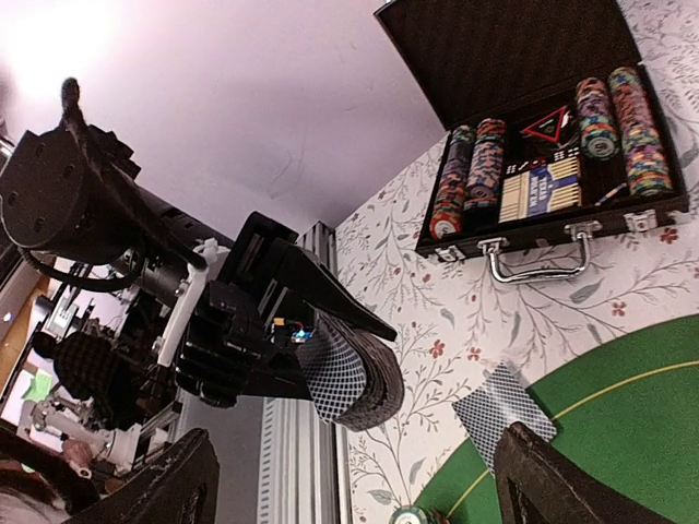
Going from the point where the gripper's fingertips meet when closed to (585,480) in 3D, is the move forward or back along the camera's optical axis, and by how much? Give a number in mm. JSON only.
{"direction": "back", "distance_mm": 36}

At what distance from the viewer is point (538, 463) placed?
70 millimetres

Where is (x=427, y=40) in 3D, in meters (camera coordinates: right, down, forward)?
(0.104, -0.300, 0.443)

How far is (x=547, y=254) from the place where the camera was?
32.4 centimetres

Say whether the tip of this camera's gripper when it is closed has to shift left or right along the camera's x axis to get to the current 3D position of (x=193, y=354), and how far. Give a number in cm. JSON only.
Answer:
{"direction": "left", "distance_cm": 5.1}

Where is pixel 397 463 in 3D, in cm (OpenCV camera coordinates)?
(4.4, 19.6, 32.0)

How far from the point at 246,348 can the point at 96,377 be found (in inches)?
111.57

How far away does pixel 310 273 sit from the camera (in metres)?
0.190

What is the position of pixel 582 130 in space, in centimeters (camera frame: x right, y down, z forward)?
(23.2, -13.0, 30.9)

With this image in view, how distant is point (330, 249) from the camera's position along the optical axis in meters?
0.675

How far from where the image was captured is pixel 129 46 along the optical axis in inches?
19.63

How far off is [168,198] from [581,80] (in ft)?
2.468

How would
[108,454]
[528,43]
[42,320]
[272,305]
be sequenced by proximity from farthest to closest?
[42,320]
[108,454]
[528,43]
[272,305]

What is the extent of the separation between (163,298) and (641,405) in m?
0.323

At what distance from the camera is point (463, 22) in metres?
0.398

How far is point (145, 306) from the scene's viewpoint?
3440mm

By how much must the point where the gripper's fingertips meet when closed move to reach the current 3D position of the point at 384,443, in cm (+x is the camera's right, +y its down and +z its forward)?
(3.2, 13.4, 25.1)

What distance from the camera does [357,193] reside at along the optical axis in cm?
72.4

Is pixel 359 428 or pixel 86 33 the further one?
pixel 86 33

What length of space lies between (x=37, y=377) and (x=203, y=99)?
3623 millimetres

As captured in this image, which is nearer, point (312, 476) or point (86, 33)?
point (312, 476)

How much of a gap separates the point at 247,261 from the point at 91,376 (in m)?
2.779

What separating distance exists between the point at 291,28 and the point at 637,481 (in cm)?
68.8

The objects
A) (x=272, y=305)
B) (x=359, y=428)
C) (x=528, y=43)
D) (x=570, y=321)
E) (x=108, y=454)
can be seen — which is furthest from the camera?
(x=108, y=454)

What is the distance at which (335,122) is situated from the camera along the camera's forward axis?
2.064 feet

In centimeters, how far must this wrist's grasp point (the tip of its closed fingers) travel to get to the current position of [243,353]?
4.7
